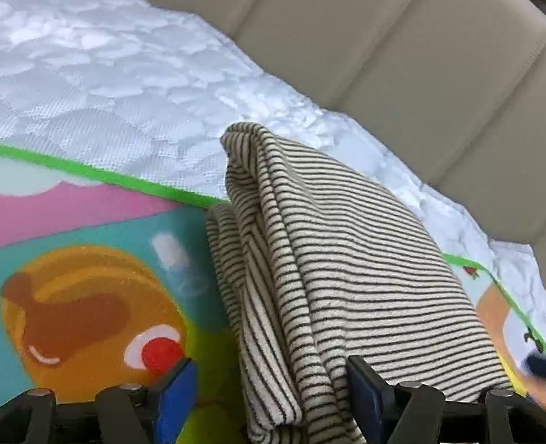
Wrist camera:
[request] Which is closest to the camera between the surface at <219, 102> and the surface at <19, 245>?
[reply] surface at <19, 245>
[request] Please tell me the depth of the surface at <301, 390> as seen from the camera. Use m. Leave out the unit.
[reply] 0.116
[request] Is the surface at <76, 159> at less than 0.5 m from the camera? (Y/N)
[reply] Y
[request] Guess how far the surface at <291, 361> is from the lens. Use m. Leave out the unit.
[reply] 0.123
